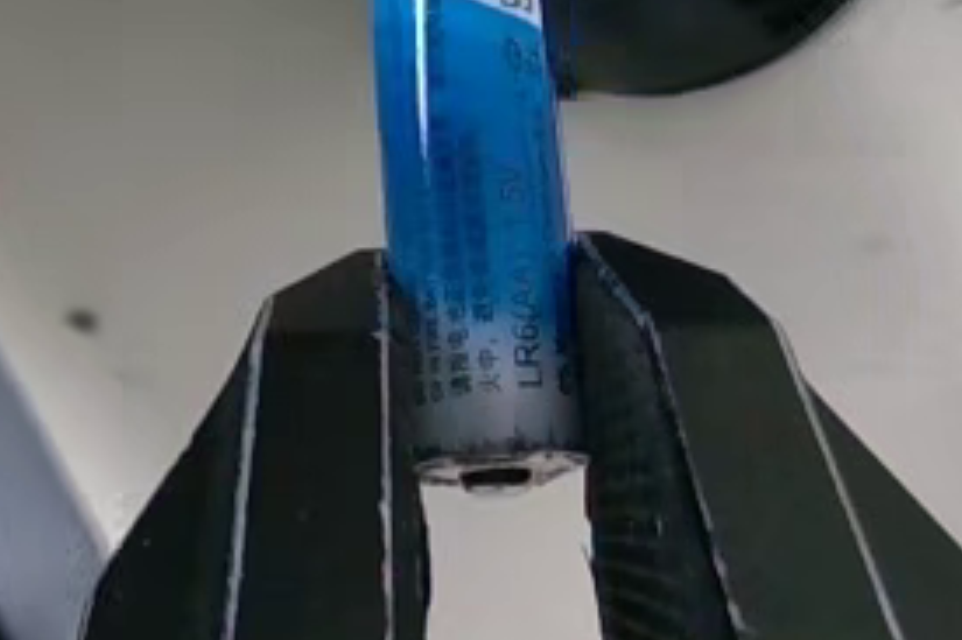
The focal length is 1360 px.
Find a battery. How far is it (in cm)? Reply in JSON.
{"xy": [467, 145], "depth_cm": 9.7}
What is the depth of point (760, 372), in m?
0.076
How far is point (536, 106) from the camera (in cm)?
10.0
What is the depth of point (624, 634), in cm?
7.6
